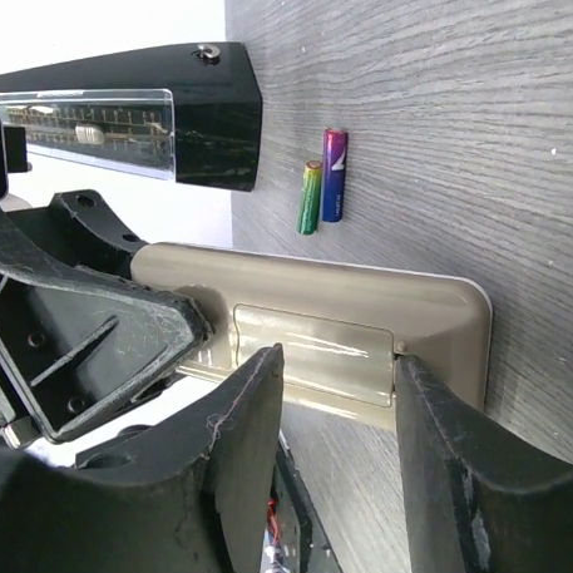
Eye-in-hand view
In the pointing direction, the distance still to close between the jaws and the purple battery is 13.1 centimeters.
Taken left-right from the claw, the purple battery is located 0.3 centimeters left.
